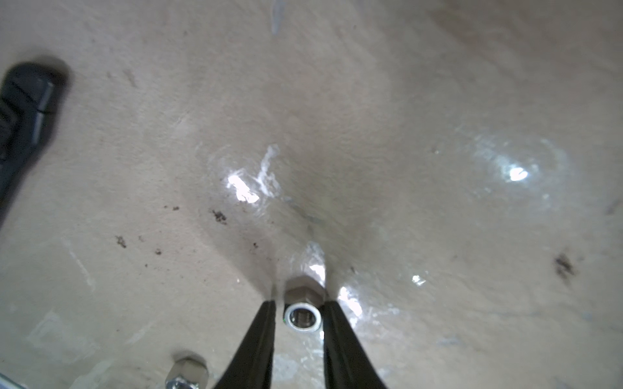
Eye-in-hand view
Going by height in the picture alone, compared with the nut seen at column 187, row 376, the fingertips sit higher.
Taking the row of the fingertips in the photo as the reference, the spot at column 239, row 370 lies below it.
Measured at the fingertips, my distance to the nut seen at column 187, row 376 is 3 inches.
